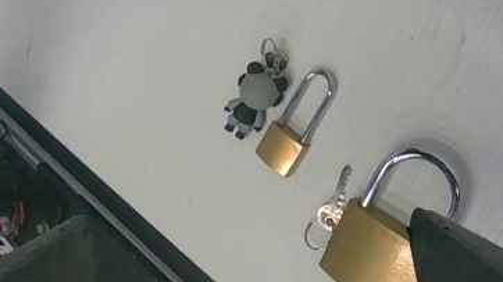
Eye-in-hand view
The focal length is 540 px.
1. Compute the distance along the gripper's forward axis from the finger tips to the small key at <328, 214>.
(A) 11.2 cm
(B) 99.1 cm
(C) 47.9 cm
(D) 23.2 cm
(A)
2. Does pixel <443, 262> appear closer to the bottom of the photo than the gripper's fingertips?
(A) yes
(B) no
(A)
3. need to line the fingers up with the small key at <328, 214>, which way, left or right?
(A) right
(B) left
(A)
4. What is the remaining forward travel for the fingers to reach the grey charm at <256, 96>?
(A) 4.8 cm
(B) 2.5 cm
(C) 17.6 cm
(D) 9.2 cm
(C)
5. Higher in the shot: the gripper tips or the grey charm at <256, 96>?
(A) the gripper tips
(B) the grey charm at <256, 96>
(B)
